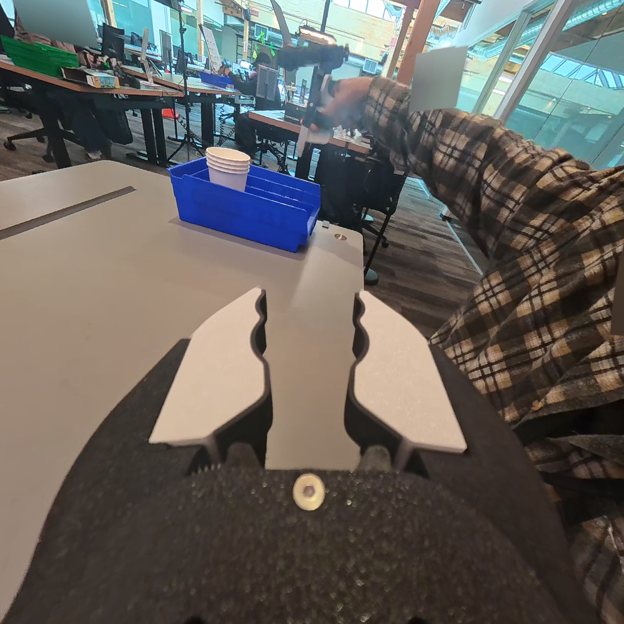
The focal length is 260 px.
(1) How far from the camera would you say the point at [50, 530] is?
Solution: roughly 4.7 centimeters
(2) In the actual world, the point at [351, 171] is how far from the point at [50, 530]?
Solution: roughly 220.7 centimeters
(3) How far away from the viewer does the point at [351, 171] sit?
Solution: roughly 194.1 centimeters
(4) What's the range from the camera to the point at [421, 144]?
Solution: roughly 45.5 centimeters
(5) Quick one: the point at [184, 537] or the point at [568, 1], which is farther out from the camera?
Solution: the point at [568, 1]
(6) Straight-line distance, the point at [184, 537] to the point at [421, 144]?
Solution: roughly 56.7 centimeters
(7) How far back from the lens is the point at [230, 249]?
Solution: roughly 53.1 centimeters
